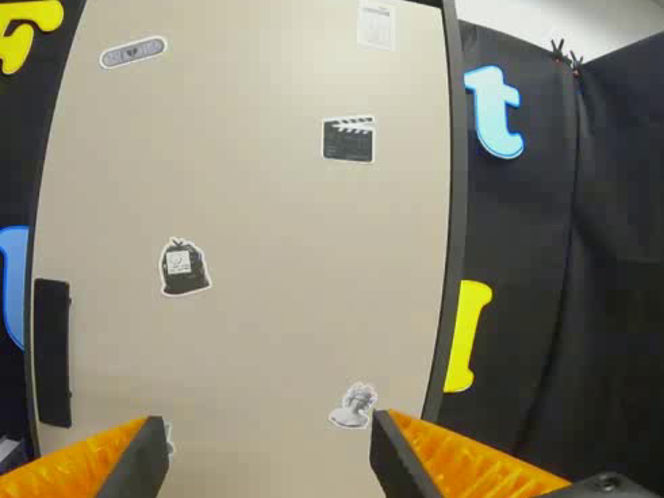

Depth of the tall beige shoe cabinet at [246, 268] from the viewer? approximately 14.1 inches
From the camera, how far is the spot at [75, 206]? approximately 13.0 inches
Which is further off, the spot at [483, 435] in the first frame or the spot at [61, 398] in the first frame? the spot at [483, 435] in the first frame
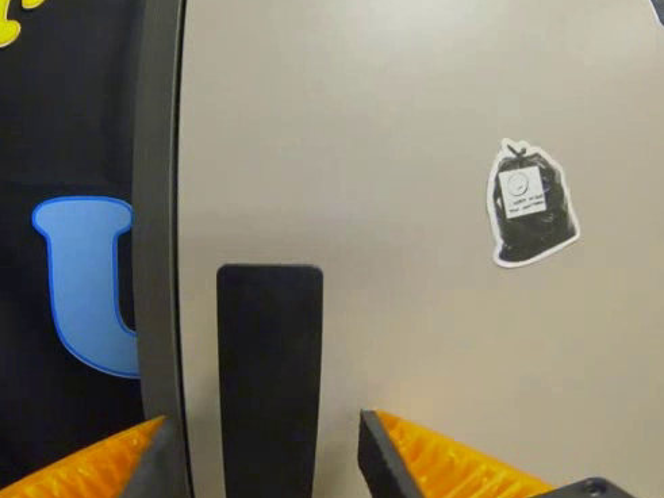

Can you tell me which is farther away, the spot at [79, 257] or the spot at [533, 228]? the spot at [79, 257]
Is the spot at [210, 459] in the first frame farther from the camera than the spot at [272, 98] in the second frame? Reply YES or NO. YES
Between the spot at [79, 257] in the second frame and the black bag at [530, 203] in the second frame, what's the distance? approximately 23.1 inches
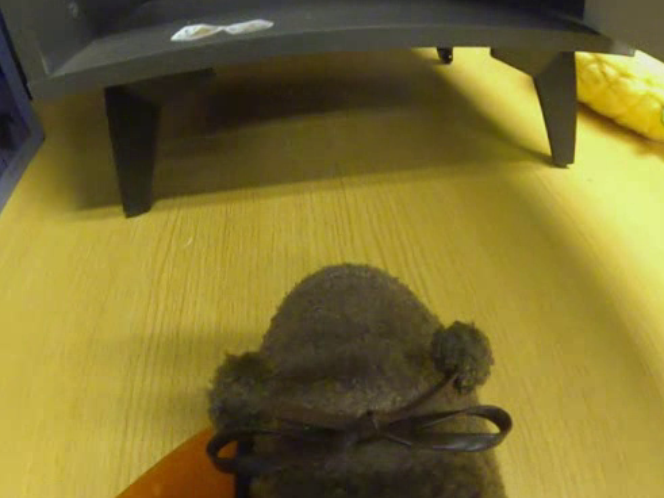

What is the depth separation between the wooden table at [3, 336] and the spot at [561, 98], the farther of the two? approximately 2.6 inches
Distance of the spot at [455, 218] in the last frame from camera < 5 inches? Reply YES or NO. NO
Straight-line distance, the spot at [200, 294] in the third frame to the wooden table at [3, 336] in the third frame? approximately 5.4 inches
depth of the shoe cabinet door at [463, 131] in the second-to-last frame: approximately 6.4 inches
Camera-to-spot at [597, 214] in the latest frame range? approximately 11.0 inches
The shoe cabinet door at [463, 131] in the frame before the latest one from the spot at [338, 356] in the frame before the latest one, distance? approximately 4.3 inches
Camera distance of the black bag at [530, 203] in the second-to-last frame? approximately 6.5 inches
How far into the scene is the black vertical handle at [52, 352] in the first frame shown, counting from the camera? approximately 12.6 inches
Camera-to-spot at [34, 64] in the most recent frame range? approximately 7.5 inches
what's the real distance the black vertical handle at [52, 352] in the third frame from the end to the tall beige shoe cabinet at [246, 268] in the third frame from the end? approximately 7.7 inches
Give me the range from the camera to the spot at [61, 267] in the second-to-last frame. approximately 21.7 inches
